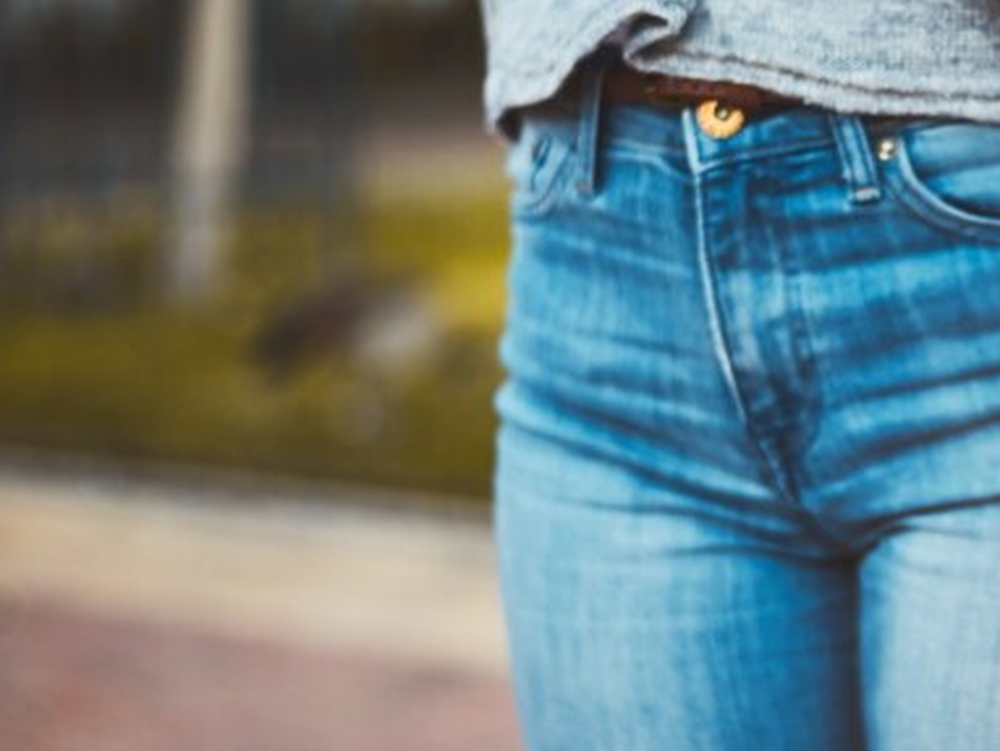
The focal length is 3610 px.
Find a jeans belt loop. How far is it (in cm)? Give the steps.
Position in the image: (592, 124)
Opposite edges: (592, 61), (595, 197)
Apparent span = √((595 - 592)² + (197 - 61)²) = 136 px
Actual span ≈ 5.2 cm
Distance = focal length · actual span / apparent span = 3610 · 5.2 / 136 = 138.0 cm
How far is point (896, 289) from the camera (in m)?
1.340
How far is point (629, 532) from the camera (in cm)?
137.7
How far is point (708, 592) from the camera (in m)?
1.367
